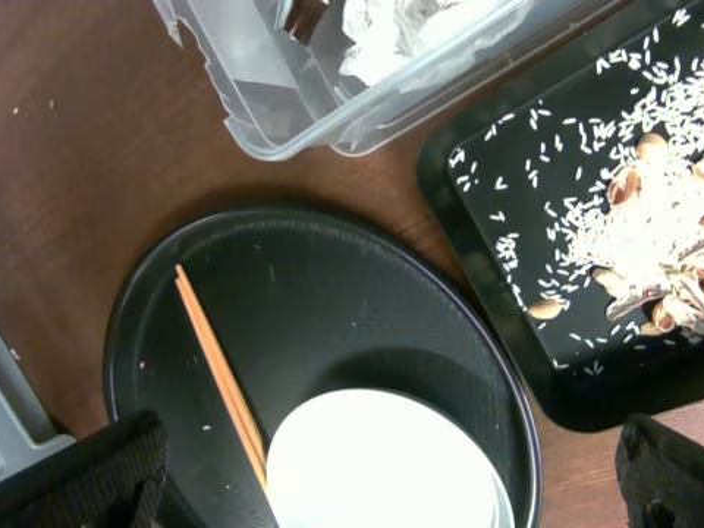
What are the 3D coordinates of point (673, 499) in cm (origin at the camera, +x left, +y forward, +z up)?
(-5.2, 7.3, -3.8)

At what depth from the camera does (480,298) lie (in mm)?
283

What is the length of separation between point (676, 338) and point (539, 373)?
0.260ft

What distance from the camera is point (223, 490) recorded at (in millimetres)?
425

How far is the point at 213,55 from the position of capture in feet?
0.75

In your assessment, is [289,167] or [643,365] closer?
[643,365]

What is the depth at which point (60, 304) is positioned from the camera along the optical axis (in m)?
0.46

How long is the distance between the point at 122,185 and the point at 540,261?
1.076 feet

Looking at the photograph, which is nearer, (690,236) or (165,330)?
(690,236)

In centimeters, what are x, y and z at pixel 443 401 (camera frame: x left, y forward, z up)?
(-6.3, 32.0, -9.3)

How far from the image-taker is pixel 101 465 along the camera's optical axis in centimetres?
7.8

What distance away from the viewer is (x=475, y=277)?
0.28m

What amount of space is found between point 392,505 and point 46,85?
435 mm

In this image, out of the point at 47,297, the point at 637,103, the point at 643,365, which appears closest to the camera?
the point at 637,103

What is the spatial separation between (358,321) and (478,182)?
12.6cm

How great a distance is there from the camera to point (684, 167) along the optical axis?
9.29 inches

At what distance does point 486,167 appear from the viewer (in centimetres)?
27.8
